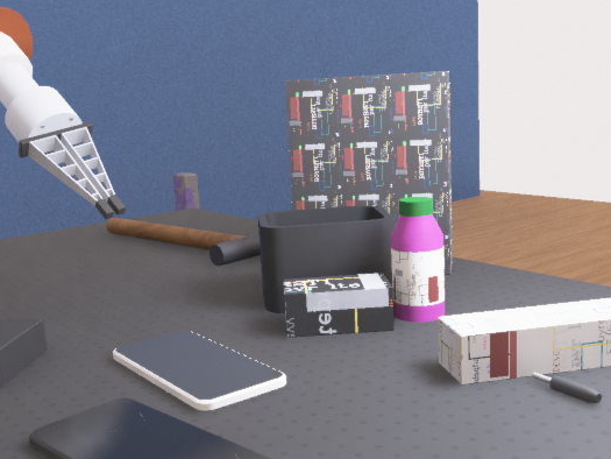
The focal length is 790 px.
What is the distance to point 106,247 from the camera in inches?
43.87

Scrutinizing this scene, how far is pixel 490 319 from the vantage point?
0.583 m

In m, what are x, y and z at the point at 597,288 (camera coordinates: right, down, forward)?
(0.287, 0.058, 0.783)

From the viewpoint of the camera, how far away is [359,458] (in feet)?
1.507

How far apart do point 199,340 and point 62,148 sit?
30.5cm

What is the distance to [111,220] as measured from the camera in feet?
3.945

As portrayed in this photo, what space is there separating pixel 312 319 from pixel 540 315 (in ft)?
0.629

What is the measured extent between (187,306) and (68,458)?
1.108 feet

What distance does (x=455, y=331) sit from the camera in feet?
1.845

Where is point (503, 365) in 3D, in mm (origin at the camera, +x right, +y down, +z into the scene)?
(140, 96, 562)

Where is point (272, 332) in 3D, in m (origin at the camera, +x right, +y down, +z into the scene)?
(-0.029, 0.092, 0.697)

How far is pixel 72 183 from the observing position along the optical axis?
2.664 ft

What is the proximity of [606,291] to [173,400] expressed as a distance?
44.4 cm

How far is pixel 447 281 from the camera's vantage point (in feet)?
2.749

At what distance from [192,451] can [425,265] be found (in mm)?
309

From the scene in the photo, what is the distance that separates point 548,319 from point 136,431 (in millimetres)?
301

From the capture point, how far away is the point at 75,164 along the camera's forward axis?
82.3 cm

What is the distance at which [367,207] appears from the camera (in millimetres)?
829
